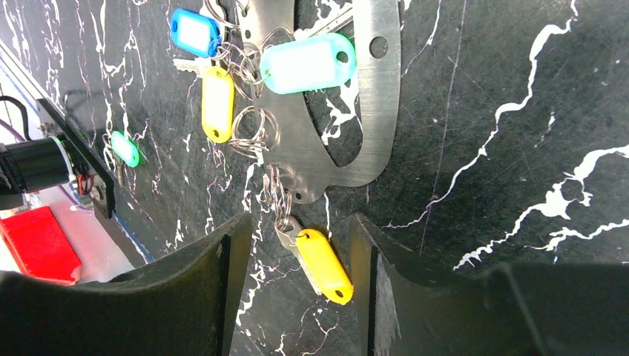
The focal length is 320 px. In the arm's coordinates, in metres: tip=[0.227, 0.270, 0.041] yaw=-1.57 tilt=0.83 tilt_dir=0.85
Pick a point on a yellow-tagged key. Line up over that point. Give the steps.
Yellow-tagged key: pixel (334, 285)
Going straight down, the gripper lands at: (332, 200)
Error right in the picture ≈ 0.004 m
Error up in the picture ≈ -0.052 m
Picture right, in the arm's axes = (cos(yaw), sin(yaw)) = (cos(-1.57), sin(-1.57)) = (0.001, -1.000)
Picture up, in the arm's axes = (-sin(yaw), cos(yaw)) = (1.000, 0.001)
Move = error right × picture right + error up × picture up = 0.004 × (0.001, -1.000) + (-0.052) × (1.000, 0.001) = (-0.052, -0.004) m
New position = tip + move = (0.227, 0.270) + (-0.052, -0.004) = (0.175, 0.266) m
Distance to move = √((-0.052)² + (-0.004)²) = 0.052 m
Lined up before the move (within 0.02 m)? 0.052 ≥ 0.02, so no
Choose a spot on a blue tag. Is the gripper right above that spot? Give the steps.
Blue tag: pixel (195, 33)
Going straight down, the gripper lands at: (332, 200)
Error right in the picture ≈ -0.095 m
Error up in the picture ≈ 0.084 m
Picture right, in the arm's axes = (cos(yaw), sin(yaw)) = (cos(-1.57), sin(-1.57)) = (0.001, -1.000)
Picture up, in the arm's axes = (-sin(yaw), cos(yaw)) = (1.000, 0.001)
Move = error right × picture right + error up × picture up = -0.095 × (0.001, -1.000) + 0.084 × (1.000, 0.001) = (0.084, 0.095) m
New position = tip + move = (0.227, 0.270) + (0.084, 0.095) = (0.311, 0.365) m
Distance to move = √(0.084² + 0.095²) = 0.127 m
Lined up (within 0.02 m)? 0.127 ≥ 0.02, so no
